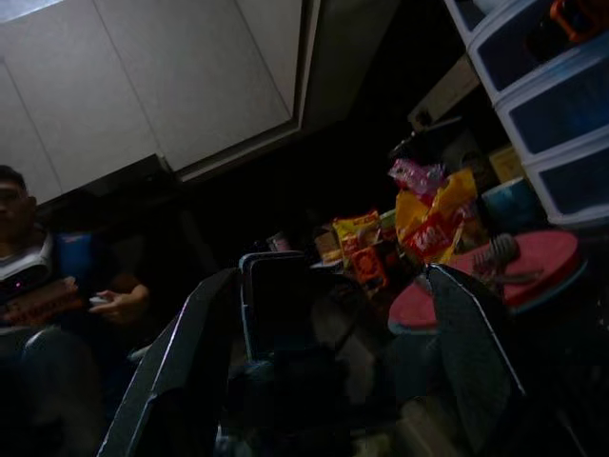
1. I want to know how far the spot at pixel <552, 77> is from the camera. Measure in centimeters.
~51.0 cm
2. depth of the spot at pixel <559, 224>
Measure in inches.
~22.8 in
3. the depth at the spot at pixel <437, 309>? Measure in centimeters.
~10.5 cm
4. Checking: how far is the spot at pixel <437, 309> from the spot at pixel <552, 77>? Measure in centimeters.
~54.5 cm
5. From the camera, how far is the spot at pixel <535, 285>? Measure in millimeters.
~349 mm
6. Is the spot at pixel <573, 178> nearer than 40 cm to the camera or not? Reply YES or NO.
NO
